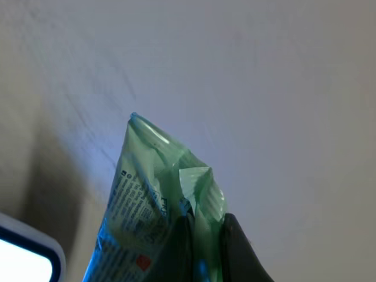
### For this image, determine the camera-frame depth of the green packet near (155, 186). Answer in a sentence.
Measured from the camera, the green packet near (155, 186) is 109 millimeters away.

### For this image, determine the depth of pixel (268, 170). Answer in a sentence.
Measured from the camera, pixel (268, 170) is 217 millimeters away.

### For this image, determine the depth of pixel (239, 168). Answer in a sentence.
Measured from the camera, pixel (239, 168) is 215 millimeters away.

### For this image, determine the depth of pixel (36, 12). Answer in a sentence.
Measured from the camera, pixel (36, 12) is 161 millimeters away.

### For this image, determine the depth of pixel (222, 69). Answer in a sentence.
Measured from the camera, pixel (222, 69) is 179 millimeters away.

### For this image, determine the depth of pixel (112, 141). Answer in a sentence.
Measured from the camera, pixel (112, 141) is 201 millimeters away.

